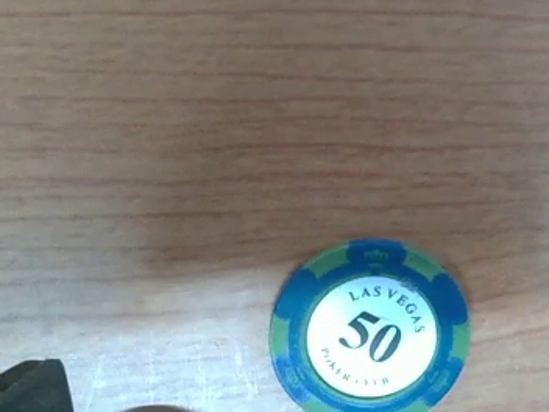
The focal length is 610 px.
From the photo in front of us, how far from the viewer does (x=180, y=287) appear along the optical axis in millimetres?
123

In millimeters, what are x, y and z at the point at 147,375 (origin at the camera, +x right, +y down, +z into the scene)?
(-25, 34, 128)

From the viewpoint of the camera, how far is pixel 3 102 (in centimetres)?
11.7

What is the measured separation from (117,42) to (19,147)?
27 millimetres

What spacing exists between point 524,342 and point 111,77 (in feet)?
0.318

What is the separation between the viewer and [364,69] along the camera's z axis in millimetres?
112

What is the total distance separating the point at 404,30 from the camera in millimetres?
110

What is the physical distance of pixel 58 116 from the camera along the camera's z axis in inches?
4.60

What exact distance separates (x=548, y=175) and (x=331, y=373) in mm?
58

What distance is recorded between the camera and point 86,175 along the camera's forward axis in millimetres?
119

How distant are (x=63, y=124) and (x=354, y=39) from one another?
5.6 centimetres

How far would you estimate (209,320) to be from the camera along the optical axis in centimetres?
12.4

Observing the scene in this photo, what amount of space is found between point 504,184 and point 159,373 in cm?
7.8

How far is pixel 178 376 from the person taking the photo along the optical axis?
12.7 cm

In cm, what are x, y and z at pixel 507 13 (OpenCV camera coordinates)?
(4.3, -3.6, 10.8)

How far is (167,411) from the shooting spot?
12.9 cm

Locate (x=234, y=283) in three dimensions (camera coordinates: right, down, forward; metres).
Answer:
(-0.008, 0.015, 0.123)

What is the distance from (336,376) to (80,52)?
7.9 cm
